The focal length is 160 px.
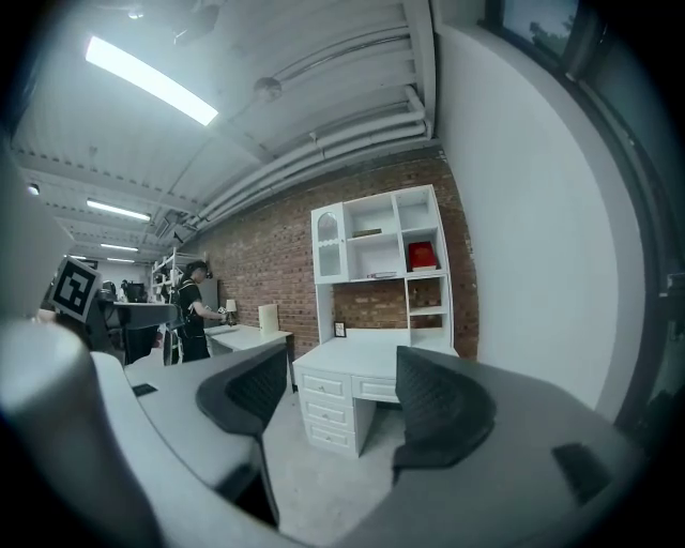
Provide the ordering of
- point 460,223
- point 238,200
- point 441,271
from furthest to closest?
point 238,200 → point 460,223 → point 441,271

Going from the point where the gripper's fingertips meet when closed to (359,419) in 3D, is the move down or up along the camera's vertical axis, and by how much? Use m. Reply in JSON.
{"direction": "down", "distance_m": 0.901}

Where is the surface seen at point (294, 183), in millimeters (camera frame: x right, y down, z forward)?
(-565, -1095, 1897)

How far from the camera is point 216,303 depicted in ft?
7.554

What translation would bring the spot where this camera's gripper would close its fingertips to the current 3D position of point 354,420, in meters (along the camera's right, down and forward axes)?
(0.101, 0.860, 0.666)

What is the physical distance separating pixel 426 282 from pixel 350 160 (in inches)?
58.11

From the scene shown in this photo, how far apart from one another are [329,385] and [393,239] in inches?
44.61

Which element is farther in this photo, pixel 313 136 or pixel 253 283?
pixel 253 283

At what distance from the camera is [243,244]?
2.205 meters

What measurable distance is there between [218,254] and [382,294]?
2.786 metres

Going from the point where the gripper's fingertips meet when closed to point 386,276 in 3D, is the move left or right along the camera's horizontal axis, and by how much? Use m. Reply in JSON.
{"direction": "right", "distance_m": 0.334}

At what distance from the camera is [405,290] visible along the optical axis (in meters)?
1.337

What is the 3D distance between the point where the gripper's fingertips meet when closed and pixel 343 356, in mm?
1055

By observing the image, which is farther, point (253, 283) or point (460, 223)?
point (253, 283)

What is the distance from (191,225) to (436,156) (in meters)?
4.027

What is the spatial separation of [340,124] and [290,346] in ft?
8.379

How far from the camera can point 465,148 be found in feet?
2.785

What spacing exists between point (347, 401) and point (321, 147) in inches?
78.30

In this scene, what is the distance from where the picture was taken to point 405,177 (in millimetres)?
1387

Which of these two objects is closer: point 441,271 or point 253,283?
point 441,271

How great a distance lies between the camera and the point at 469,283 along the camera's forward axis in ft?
3.734

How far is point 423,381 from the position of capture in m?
0.065

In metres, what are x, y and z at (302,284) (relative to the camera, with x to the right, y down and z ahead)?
(-0.403, 0.162, 1.745)

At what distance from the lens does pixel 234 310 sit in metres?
2.122

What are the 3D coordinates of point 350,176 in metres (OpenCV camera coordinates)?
(0.121, -1.006, 1.609)

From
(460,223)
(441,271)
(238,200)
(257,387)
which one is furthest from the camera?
(238,200)

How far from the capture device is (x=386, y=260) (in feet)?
4.413
